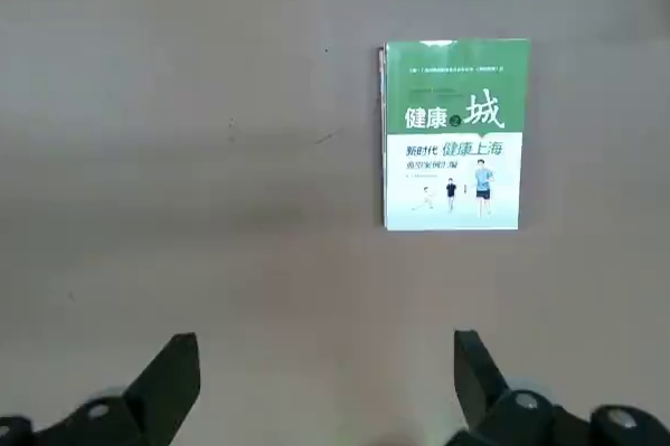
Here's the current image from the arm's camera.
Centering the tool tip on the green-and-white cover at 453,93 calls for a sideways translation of 13 centimetres right.
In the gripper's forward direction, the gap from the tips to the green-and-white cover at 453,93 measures 40 centimetres.
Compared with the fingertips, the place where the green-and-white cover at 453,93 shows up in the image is higher.
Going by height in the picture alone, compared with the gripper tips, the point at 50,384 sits lower.
